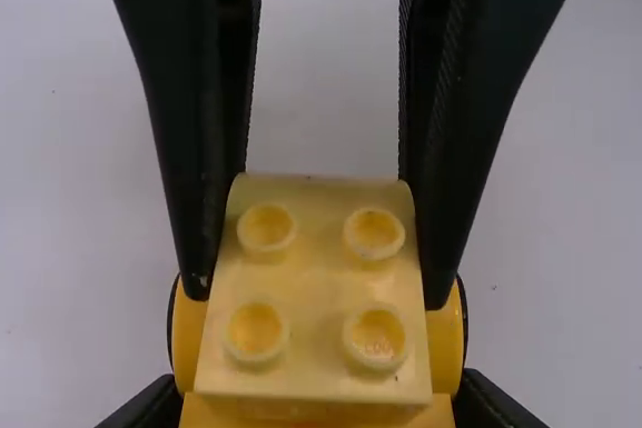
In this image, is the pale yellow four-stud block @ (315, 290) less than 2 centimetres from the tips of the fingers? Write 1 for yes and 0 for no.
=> 0
